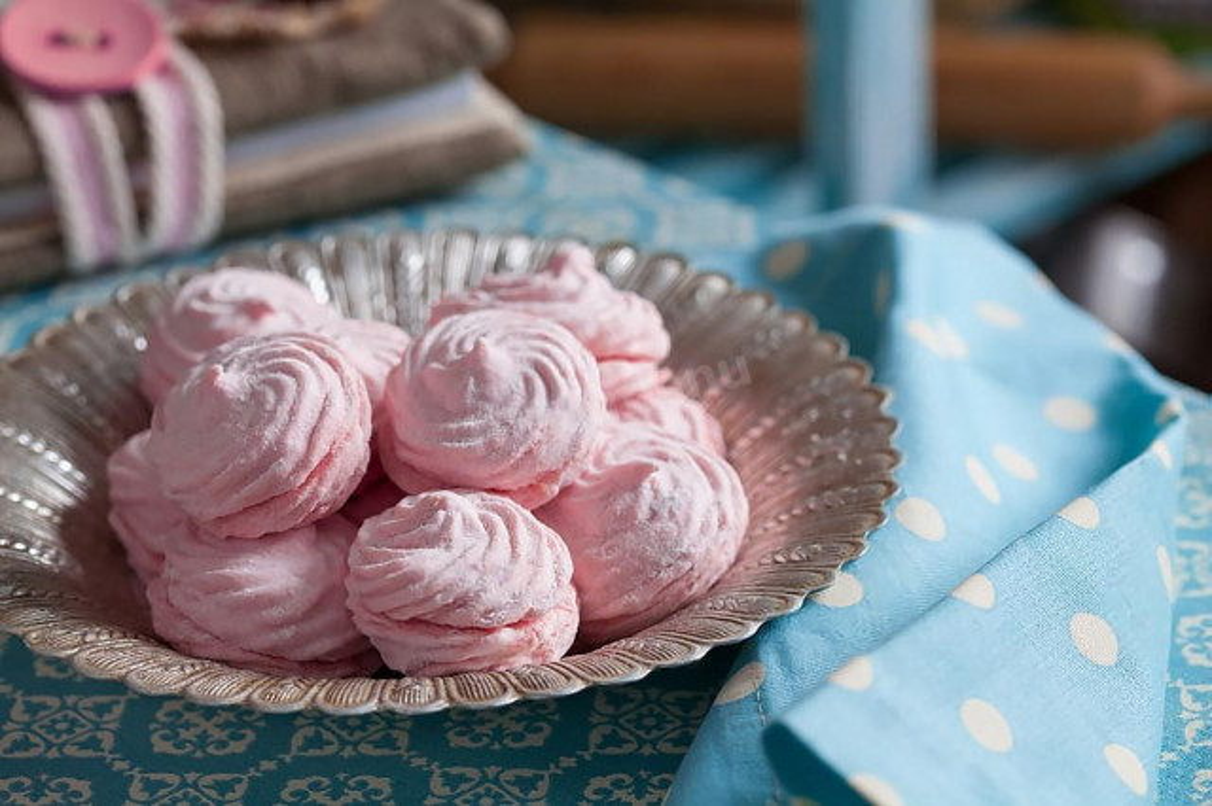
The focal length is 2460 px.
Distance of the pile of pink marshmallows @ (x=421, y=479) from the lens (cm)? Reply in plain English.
In this image, the depth of the pile of pink marshmallows @ (x=421, y=479) is roughly 56.5 centimetres.

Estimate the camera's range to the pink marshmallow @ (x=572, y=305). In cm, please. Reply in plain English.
The pink marshmallow @ (x=572, y=305) has a depth from the camera of 60.3 centimetres.

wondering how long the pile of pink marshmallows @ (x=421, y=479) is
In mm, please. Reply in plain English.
Measured along its longest side, the pile of pink marshmallows @ (x=421, y=479) is about 140 millimetres.

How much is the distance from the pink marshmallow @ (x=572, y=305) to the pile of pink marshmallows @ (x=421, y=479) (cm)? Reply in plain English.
The estimated distance from the pile of pink marshmallows @ (x=421, y=479) to the pink marshmallow @ (x=572, y=305) is 6.6 centimetres.

